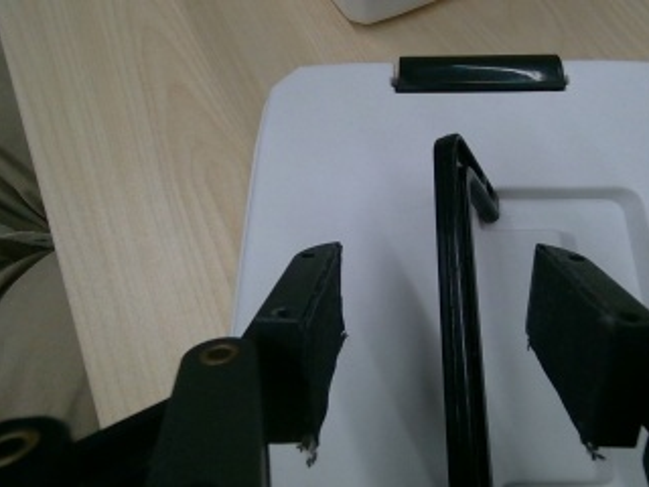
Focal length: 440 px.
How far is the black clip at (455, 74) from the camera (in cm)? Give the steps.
Physical size ~ 6.6 cm
Opposite edges: (396, 74), (562, 74)
Apparent size = 562 - 396 = 166 px
Depth = focal length * physical size / apparent size = 440 * 6.6 / 166 = 17.5 cm
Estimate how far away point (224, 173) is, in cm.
19.7
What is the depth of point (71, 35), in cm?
22.8
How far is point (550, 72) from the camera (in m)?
0.174
